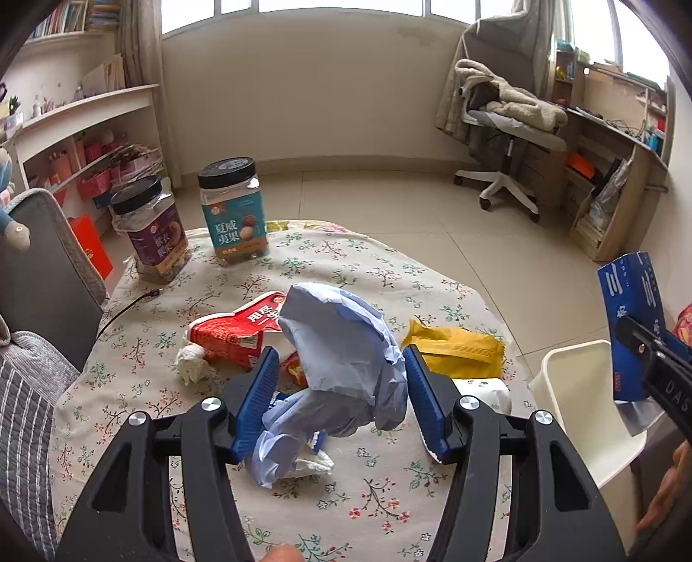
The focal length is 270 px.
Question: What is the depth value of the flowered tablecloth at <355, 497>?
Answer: 0.182 meters

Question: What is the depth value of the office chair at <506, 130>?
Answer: 0.871 meters

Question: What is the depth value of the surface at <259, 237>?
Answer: 0.410 meters

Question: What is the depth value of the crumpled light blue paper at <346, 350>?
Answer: 0.092 meters

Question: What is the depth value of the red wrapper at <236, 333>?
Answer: 0.231 meters

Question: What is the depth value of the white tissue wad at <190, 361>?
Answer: 0.247 meters

